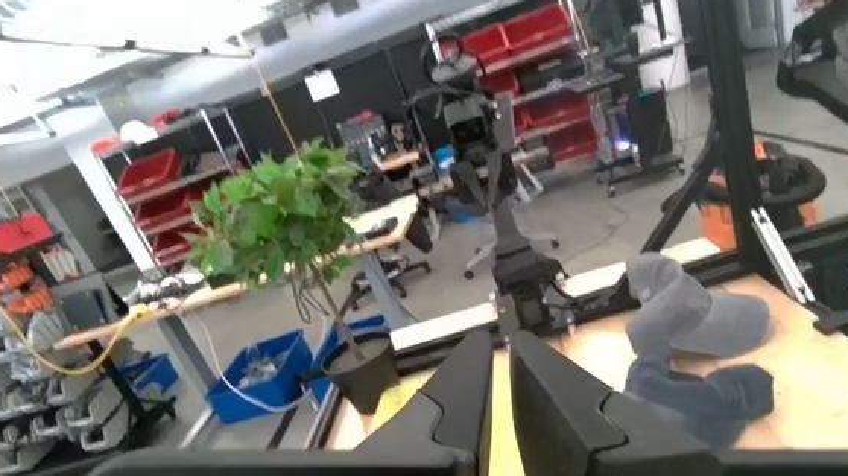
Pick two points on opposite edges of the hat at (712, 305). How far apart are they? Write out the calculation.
Real size ≈ 16.8 cm
Opposite edges: (641, 303), (768, 308)
Size in pixels = √((768 − 641)² + (308 − 303)²) = 127 px
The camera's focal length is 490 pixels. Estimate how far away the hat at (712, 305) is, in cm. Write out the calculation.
Distance from the camera = focal length × real size / size in pixels = 490 × 16.8 / 127 = 64.8 cm
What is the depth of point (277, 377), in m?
2.990
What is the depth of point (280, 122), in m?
5.332
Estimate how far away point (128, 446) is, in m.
3.047
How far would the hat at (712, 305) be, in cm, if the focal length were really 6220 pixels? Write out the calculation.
Distance from the camera = focal length × real size / size in pixels = 6220 × 16.8 / 127 = 822.8 cm
